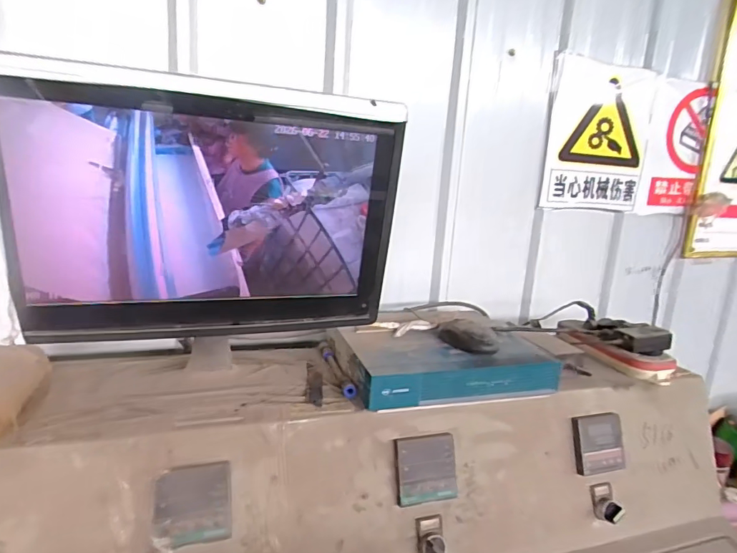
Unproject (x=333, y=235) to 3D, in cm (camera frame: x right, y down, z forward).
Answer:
(-4.0, -4.8, 53.1)

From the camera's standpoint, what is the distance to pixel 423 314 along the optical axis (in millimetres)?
711

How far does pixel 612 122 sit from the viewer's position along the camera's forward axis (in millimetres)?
912

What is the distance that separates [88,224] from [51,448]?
0.211 metres

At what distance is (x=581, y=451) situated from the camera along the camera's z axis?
59.6 centimetres

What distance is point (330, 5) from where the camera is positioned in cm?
69.4

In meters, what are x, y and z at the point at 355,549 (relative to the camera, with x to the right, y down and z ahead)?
(-0.014, 0.291, 0.490)

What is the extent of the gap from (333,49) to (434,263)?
401 mm

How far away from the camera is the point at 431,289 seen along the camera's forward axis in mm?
867

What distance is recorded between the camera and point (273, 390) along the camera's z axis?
1.734ft

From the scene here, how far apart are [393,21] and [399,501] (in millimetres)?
708

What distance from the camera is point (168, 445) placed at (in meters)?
0.453

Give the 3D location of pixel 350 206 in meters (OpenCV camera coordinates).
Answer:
(-0.021, -0.080, 0.528)

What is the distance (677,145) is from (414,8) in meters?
0.671

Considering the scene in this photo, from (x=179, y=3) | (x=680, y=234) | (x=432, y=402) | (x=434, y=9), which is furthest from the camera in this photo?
(x=680, y=234)

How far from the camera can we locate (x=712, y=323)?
1239mm

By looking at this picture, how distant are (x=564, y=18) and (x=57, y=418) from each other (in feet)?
3.293

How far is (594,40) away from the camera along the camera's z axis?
2.934ft

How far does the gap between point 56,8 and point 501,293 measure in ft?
2.773

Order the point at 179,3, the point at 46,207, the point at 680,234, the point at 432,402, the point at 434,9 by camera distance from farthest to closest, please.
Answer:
the point at 680,234
the point at 434,9
the point at 179,3
the point at 432,402
the point at 46,207

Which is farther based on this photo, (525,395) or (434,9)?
(434,9)

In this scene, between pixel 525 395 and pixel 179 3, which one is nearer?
pixel 525 395
